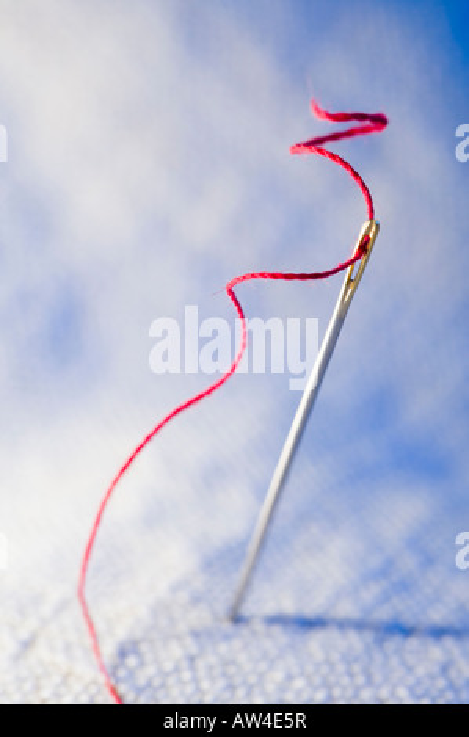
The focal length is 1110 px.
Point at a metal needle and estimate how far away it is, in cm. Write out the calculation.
Position in the image: (305, 411)
Edges: (229, 615), (374, 220)
Size in the image = √((374 − 229)² + (615 − 220)²) = 421 px
Actual size ≈ 4.0 cm
Depth = focal length × actual size ÷ size in the image = 1110 × 4.0 ÷ 421 = 10.5 cm
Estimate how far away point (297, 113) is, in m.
0.158
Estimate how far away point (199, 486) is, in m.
0.151
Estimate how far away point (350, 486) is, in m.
0.154
